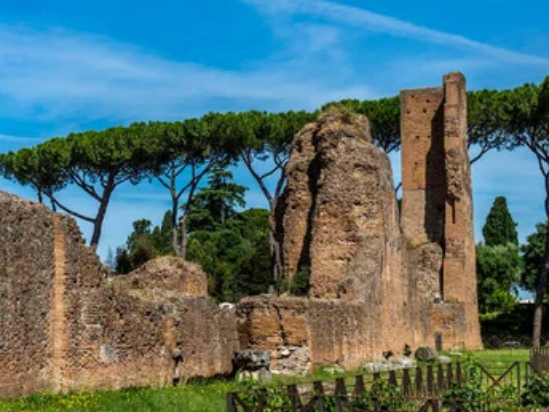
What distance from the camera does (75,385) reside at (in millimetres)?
15400

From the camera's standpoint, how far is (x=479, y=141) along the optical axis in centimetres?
4203

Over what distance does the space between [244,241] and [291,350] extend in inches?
994

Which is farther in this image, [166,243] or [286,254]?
[166,243]

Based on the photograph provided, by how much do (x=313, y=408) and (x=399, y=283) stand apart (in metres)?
21.9

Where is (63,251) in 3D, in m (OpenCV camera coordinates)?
(-3.29, 0.71, 15.55)

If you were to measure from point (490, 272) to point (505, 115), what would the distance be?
17.3 m

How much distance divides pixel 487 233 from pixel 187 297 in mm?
45306

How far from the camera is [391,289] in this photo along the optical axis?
28438mm

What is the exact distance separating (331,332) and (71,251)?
305 inches

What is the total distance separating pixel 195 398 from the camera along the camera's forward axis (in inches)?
561

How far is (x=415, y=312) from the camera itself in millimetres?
33010

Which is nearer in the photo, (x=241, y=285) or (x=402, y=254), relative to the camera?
(x=402, y=254)

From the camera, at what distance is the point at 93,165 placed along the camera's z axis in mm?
39685

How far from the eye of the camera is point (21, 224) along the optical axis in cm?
1465

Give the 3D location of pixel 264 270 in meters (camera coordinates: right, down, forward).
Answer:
(-0.40, 2.48, 38.57)

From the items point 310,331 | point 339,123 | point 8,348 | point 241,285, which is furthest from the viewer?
point 241,285

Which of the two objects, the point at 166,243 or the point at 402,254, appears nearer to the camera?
the point at 402,254

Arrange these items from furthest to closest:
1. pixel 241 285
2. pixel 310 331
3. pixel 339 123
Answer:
1. pixel 241 285
2. pixel 339 123
3. pixel 310 331

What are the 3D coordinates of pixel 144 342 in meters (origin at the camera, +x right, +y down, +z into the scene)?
(-2.23, 2.34, 17.22)

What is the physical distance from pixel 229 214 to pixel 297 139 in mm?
18895

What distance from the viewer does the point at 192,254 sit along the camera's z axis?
1582 inches

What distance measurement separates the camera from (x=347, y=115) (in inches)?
1084
